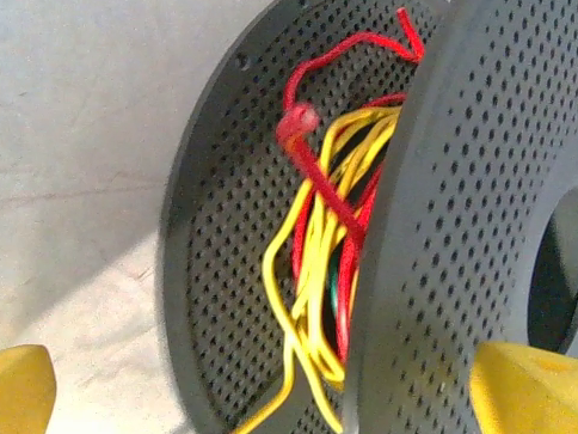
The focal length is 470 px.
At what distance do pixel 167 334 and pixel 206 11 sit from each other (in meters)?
0.087

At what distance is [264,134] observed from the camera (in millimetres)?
138

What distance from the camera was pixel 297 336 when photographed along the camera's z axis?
0.505 ft

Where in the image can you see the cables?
(314,263)

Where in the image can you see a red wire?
[330,56]

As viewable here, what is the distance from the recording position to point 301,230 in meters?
0.149

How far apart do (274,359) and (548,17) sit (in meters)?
0.122

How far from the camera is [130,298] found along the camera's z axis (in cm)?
11.8

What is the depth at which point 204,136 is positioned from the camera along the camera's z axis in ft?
0.406

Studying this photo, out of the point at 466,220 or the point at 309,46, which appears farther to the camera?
the point at 309,46

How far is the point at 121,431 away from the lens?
0.402 feet

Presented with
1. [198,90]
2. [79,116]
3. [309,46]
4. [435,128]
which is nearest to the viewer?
[435,128]

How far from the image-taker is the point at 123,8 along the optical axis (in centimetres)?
10.5

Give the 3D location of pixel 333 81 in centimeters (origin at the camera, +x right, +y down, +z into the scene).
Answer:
(1.5, -4.5, 15.5)

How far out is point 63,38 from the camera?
97 mm

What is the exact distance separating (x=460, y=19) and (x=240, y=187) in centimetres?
7.4

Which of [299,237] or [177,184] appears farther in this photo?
[299,237]

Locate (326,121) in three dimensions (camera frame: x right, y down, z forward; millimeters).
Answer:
(12, -32, 155)
